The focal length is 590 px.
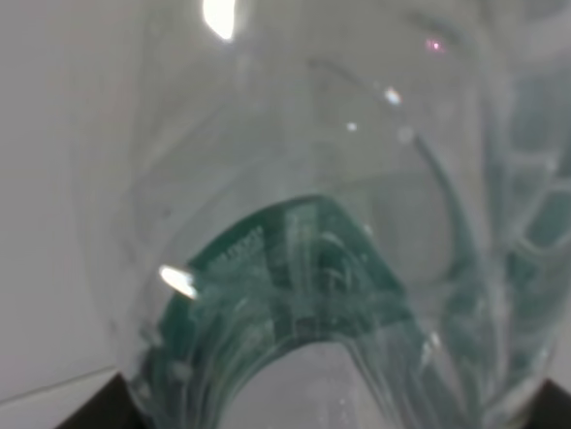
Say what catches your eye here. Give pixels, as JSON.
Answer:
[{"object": "bottle", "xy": [295, 275]}]

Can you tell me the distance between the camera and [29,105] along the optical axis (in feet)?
0.650

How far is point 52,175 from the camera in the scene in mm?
209

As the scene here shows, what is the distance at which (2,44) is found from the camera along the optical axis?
7.41 inches

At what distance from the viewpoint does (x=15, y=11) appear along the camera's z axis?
0.611 ft

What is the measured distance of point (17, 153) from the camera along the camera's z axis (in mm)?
203
